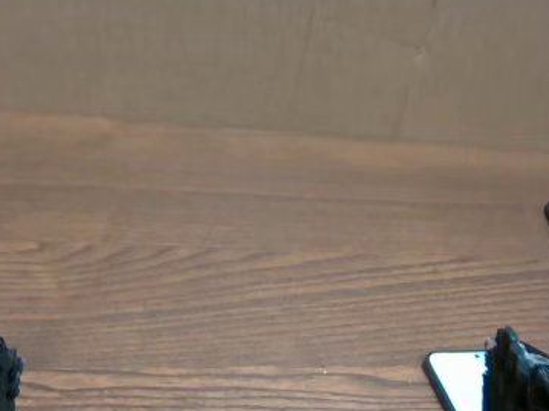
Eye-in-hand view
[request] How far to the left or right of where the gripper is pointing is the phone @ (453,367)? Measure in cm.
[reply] right by 12.9 cm
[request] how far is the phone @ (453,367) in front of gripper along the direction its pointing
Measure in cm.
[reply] 16.6 cm
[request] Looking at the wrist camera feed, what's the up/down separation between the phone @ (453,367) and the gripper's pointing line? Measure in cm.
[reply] down by 17.5 cm
